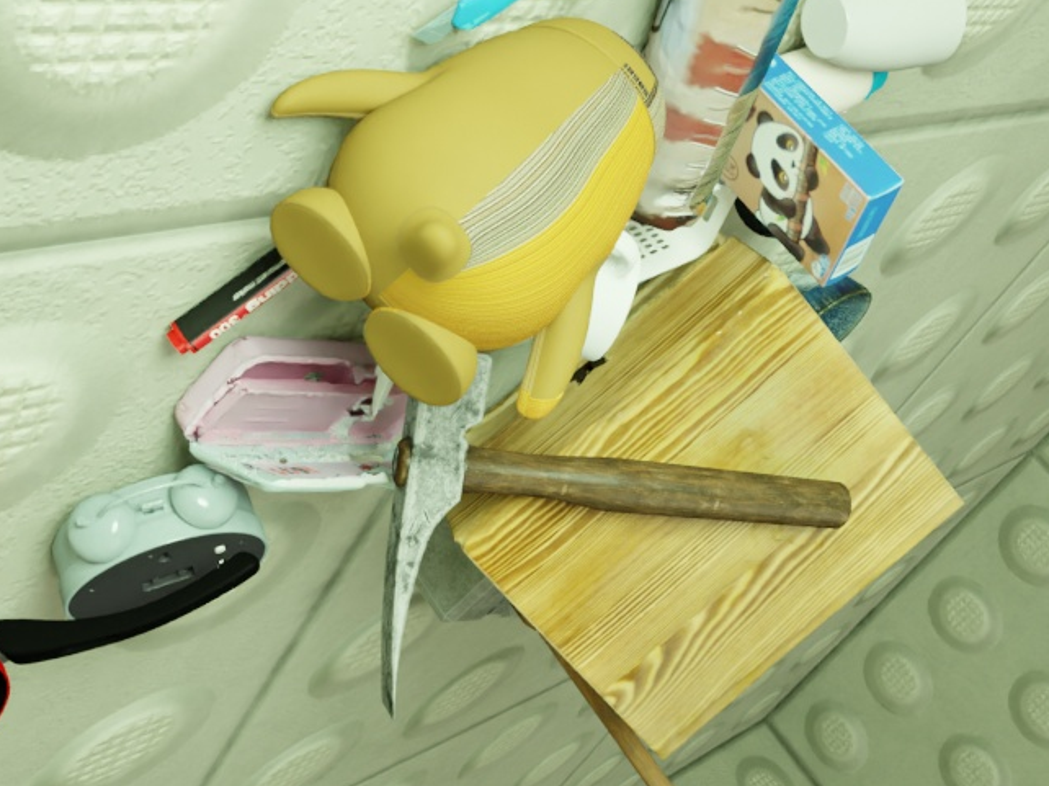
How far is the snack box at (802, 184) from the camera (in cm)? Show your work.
Edge pixels: (780, 57), (824, 283)
Actual size ~ 14.2 cm
Apparent size = sqrt((824 - 780)**2 + (283 - 57)**2) = 230 px
Focal length ~ 1500 px
Depth = focal length * actual size / apparent size = 1500 * 14.2 / 230 = 92.6 cm
